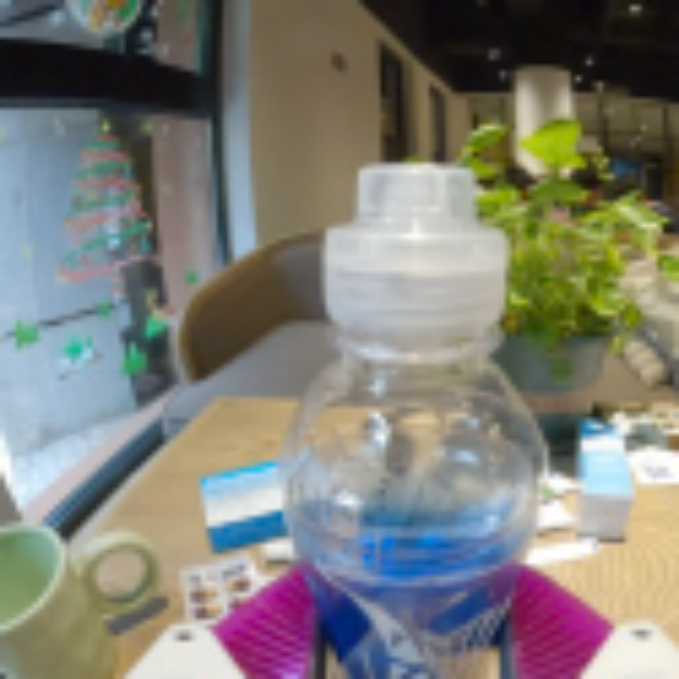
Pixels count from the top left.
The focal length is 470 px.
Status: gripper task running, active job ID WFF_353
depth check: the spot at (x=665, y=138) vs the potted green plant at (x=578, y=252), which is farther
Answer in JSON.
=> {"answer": "spot at (x=665, y=138)"}
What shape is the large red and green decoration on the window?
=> A Christmas tree
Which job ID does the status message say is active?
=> WFF_353
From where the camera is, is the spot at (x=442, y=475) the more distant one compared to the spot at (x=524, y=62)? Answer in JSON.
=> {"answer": false}
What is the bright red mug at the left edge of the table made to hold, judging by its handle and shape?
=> A drink, but the mug is pale green, not red
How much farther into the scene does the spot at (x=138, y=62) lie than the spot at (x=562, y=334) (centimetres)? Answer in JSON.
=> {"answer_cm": 78.4}
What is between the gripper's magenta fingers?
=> A clear plastic bottle
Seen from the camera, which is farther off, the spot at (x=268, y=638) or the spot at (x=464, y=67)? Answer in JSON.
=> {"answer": "spot at (x=464, y=67)"}
